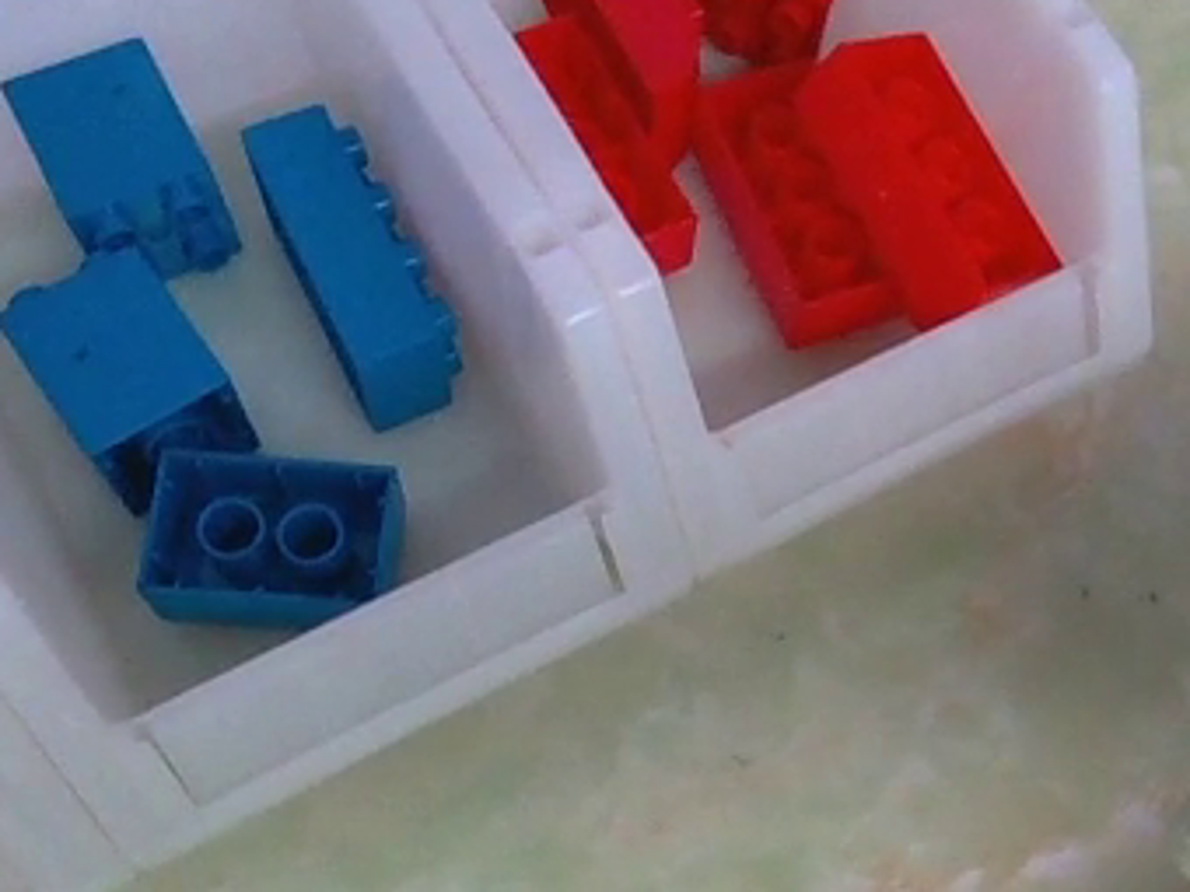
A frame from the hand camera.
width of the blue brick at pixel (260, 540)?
I'd put it at 1.4 in.
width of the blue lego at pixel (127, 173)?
I'd put it at 1.3 in.
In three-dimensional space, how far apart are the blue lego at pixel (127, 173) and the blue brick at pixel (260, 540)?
The distance is about 3.4 in.
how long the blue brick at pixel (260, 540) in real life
It comes to about 2.0 in.
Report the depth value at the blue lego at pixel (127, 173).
Around 11.4 in.
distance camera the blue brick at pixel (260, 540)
Depth: 11.0 in.
